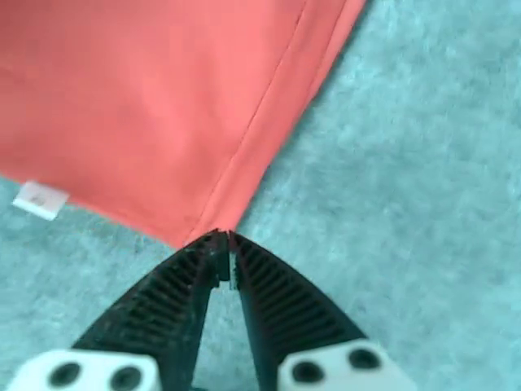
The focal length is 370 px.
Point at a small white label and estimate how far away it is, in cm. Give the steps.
Pixel: (39, 199)
Opposite edges: (20, 190), (60, 208)
Apparent size = √((60 − 20)² + (208 − 190)²) = 44 px
Physical size ≈ 1.8 cm
Distance = focal length × physical size ÷ apparent size = 370 × 1.8 ÷ 44 = 15.1 cm
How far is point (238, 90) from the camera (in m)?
0.168
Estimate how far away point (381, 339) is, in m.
0.218
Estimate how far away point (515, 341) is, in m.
0.239
